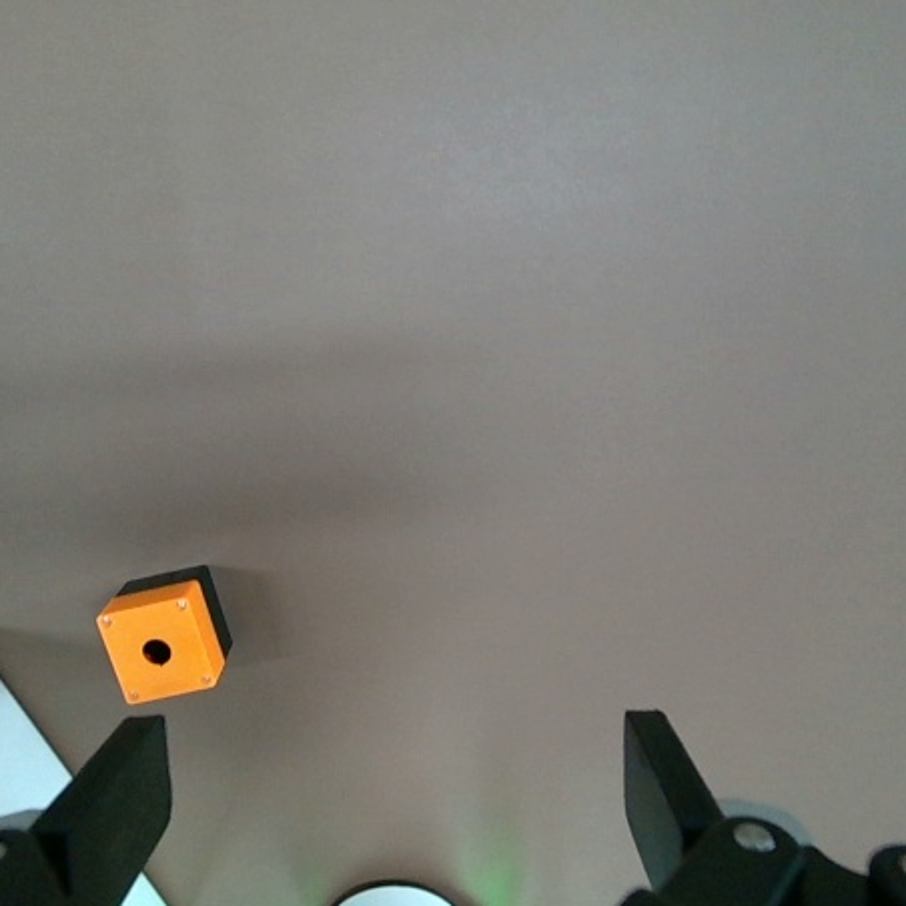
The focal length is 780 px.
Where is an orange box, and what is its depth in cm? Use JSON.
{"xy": [165, 630], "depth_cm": 58.7}
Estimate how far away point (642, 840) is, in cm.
13.2
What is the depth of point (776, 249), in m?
0.595
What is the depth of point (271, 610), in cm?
65.4
